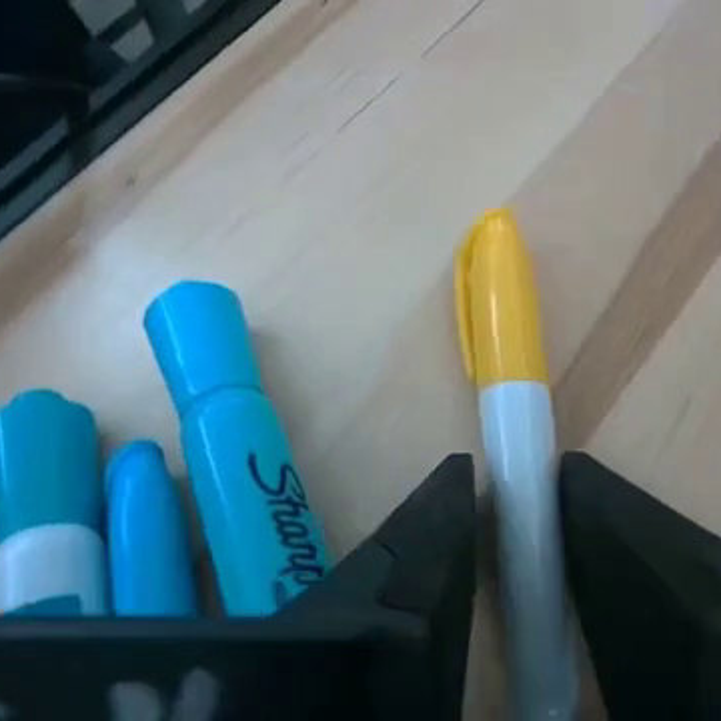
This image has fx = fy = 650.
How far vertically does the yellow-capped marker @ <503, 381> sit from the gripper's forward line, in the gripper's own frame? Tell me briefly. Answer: 1.9 cm up in the tool frame.
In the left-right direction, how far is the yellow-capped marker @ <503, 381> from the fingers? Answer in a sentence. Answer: My estimate is 0.4 cm to the left.
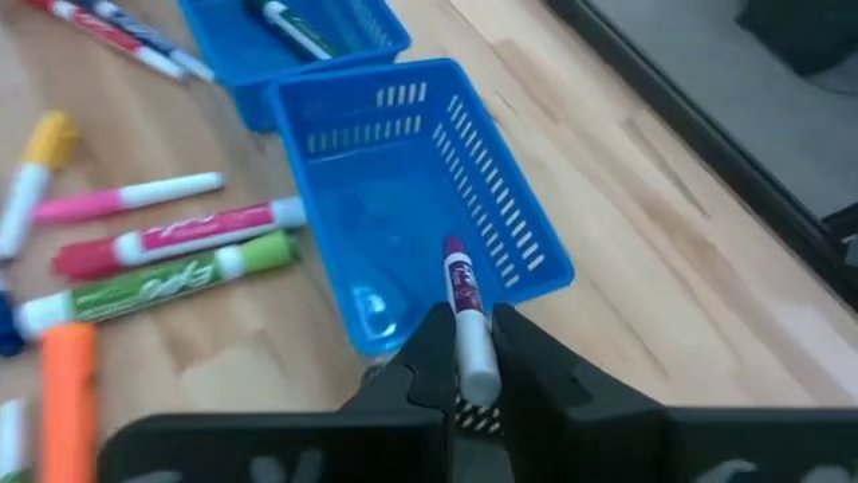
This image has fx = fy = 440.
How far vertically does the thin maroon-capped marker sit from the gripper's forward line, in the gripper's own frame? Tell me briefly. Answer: 0.5 cm up in the tool frame.
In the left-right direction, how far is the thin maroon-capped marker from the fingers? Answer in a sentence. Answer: My estimate is 0.4 cm to the left.
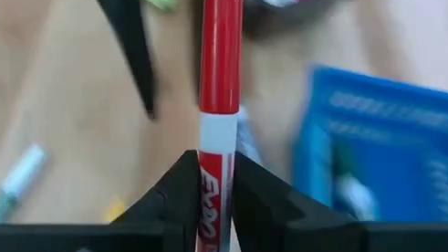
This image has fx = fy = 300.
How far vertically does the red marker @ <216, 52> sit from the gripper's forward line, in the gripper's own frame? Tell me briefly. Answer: 4.2 cm up in the tool frame.
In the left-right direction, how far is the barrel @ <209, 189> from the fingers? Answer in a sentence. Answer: My estimate is 0.3 cm to the left.
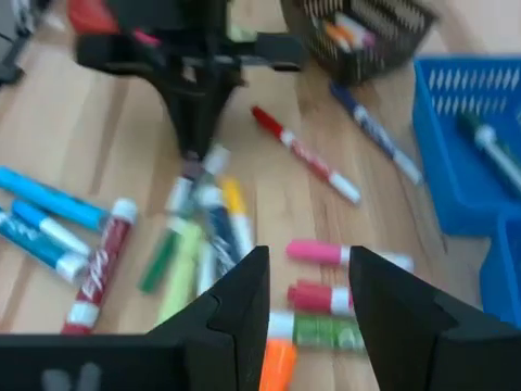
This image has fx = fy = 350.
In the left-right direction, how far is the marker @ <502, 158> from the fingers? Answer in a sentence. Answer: My estimate is 17.1 cm to the right.
